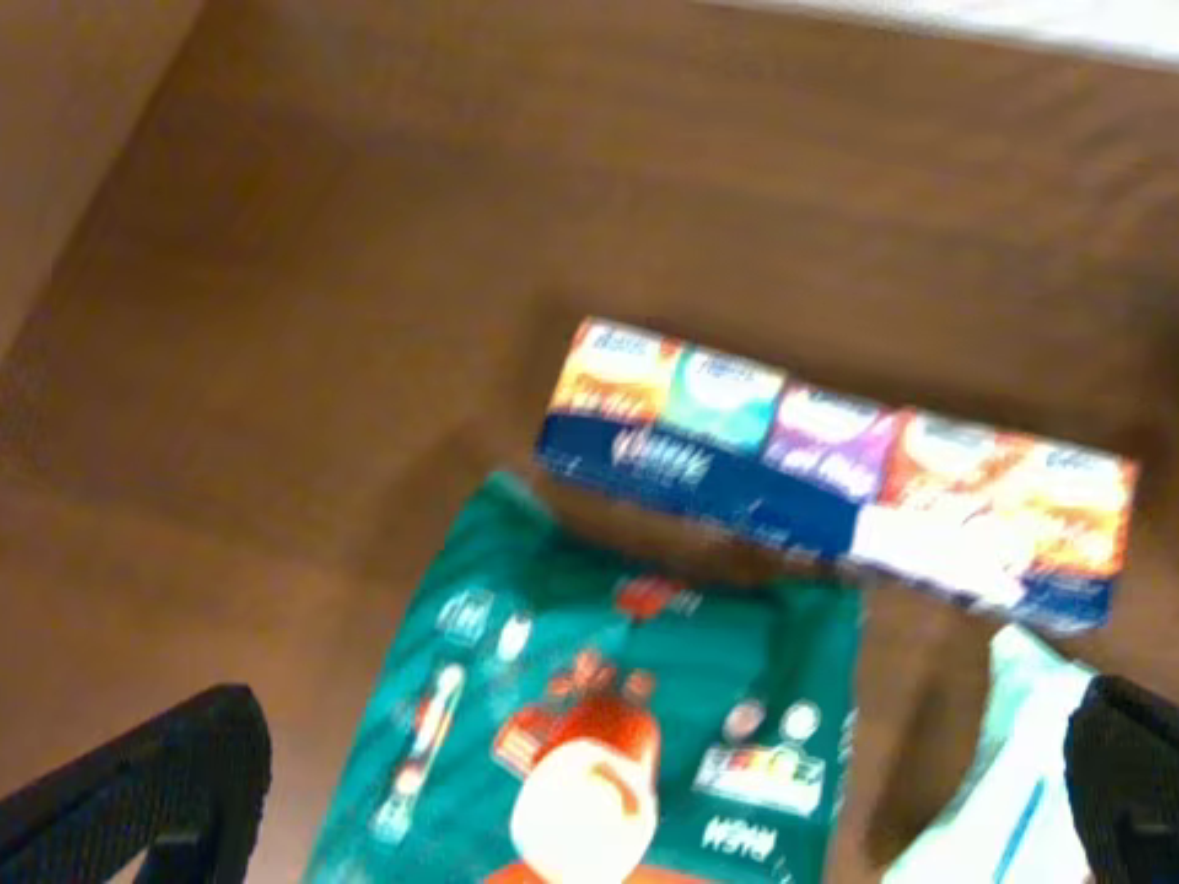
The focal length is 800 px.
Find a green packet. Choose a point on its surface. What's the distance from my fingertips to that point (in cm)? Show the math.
Where the fingertips would meet: at (675, 727), depth ≈ 9.5 cm
Green packet: at (607, 737), depth ≈ 31.9 cm
Forward = object depth − fingertip depth = 31.9 − 9.5 = 22.4 cm
Right of the fingertips ≈ -2.9 cm
Down from the fingertips ≈ 8.4 cm
Distance = √(forward² + right² + down²) = √(22.4² + (-2.9)² + 8.4²) = 24.1 cm
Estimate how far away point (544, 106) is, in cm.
51.0
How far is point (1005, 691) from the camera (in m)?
0.35
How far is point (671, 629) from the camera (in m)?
0.34
